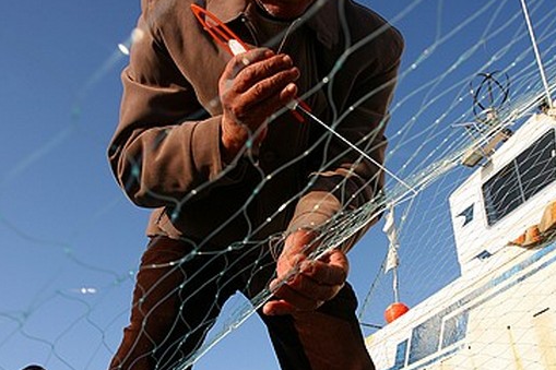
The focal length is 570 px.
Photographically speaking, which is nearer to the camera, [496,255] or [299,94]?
[299,94]

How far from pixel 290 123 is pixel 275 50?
4.7 inches

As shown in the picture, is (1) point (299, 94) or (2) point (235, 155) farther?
(1) point (299, 94)

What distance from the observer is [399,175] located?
1.48 meters

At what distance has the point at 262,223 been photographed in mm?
1023

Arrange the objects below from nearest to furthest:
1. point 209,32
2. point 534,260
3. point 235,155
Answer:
1. point 235,155
2. point 209,32
3. point 534,260

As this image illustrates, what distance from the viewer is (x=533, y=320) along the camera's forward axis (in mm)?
3247

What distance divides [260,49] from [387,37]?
0.41m

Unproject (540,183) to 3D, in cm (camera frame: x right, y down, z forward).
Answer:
(211, -1, 445)

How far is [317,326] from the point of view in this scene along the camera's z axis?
913 millimetres

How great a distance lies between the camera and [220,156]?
840mm

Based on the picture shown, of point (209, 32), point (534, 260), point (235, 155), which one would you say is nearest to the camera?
point (235, 155)

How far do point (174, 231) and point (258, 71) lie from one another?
39 cm

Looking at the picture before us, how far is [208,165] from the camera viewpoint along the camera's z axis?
0.85 meters

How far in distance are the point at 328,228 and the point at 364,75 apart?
33 centimetres

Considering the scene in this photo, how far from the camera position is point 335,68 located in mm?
978

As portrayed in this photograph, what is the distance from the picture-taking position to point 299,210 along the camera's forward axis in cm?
97

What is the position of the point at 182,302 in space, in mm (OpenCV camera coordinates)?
(-166, 209, 1004)

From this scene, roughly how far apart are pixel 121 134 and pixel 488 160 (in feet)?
14.6

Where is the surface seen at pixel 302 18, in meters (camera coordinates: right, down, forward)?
(0.04, -0.27, 0.97)

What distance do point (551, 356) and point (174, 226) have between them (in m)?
2.83

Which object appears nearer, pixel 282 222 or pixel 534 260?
pixel 282 222

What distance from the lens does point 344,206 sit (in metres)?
0.98
